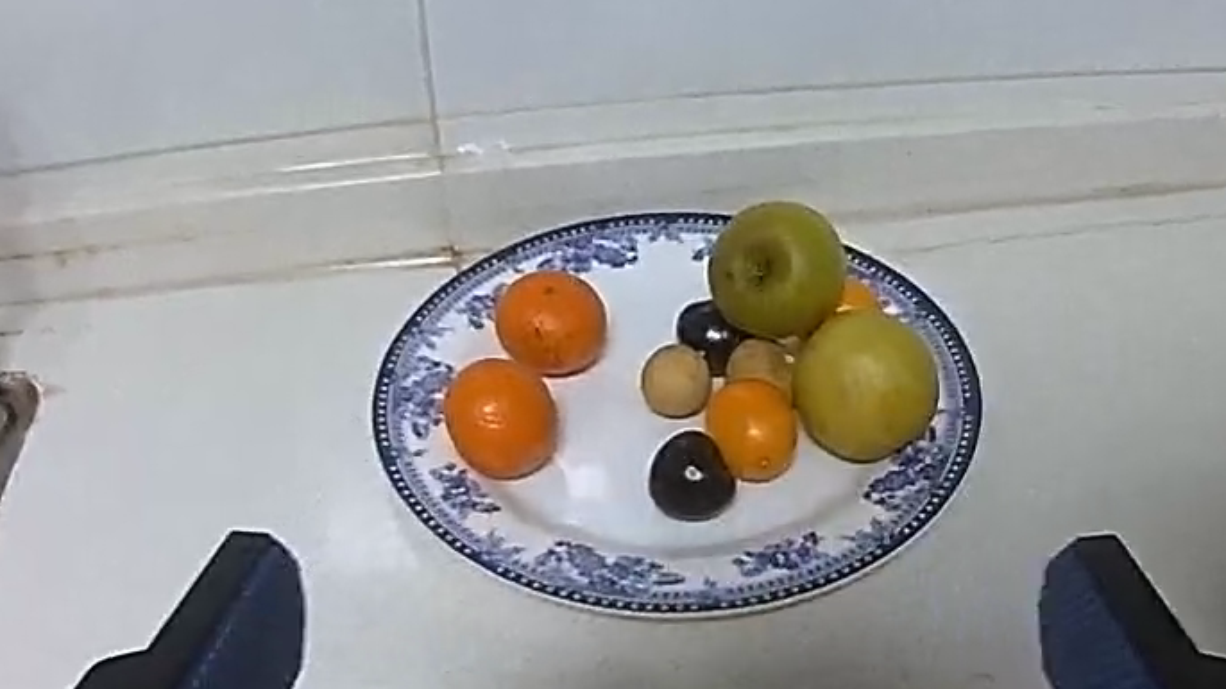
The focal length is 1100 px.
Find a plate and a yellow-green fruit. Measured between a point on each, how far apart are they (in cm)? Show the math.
Plate: pixel (578, 528), depth ≈ 34.2 cm
Yellow-green fruit: pixel (867, 383), depth ≈ 34.9 cm
Difference in the image plane ≈ 10.3 cm
Depth difference = 34.9 - 34.2 = 0.7 cm
Straight-line distance = √(difference in the image plane² + depth difference²) = √(10.3² + 0.7²) = 10.3 cm
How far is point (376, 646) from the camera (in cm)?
30.5
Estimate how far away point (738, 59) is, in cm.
47.2
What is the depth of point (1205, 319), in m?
0.439
